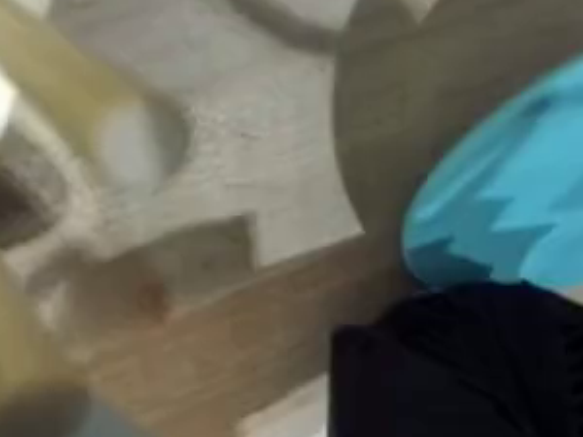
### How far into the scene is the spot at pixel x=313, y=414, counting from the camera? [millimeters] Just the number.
192

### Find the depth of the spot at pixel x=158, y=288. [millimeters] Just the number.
146

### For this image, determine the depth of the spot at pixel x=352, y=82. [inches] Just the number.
6.0

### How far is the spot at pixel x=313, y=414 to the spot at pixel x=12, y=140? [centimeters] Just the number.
11.2

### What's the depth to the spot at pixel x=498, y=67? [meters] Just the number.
0.177

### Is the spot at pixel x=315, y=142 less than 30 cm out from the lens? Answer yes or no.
Yes.

